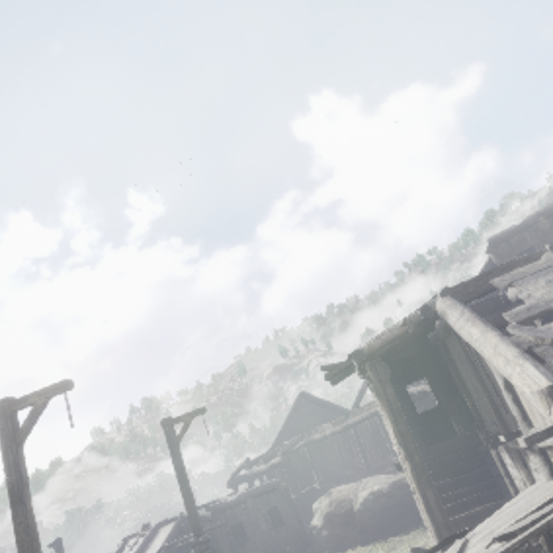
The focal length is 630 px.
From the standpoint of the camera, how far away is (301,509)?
42283mm

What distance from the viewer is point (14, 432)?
11758 millimetres

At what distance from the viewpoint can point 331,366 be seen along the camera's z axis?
18.7 metres

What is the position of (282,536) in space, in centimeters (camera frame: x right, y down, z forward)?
(0, 1234, 3381)

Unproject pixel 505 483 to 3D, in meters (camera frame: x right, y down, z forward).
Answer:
(5.49, 4.85, 17.26)

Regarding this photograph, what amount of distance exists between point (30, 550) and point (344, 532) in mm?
20777

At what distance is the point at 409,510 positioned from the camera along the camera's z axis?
2856cm

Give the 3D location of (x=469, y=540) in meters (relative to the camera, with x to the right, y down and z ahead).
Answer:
(3.05, 4.12, 11.50)

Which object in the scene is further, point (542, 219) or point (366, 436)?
point (366, 436)

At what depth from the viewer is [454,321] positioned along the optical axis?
14.1m

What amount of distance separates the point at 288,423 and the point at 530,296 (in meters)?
38.0

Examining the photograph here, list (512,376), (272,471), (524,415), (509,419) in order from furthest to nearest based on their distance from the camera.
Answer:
(272,471) > (509,419) > (524,415) > (512,376)

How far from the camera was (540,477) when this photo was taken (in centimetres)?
1336

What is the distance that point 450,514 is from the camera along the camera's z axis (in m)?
18.6

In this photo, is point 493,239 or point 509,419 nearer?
point 509,419

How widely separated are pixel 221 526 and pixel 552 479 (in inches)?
910

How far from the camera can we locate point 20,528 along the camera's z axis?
445 inches

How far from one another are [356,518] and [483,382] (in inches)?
654

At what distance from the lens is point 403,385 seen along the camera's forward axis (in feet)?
70.6

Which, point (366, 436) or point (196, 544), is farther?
point (366, 436)

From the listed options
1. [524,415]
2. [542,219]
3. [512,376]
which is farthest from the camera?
[542,219]

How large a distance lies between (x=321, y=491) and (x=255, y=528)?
11.4 meters

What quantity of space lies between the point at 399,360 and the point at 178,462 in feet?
25.5
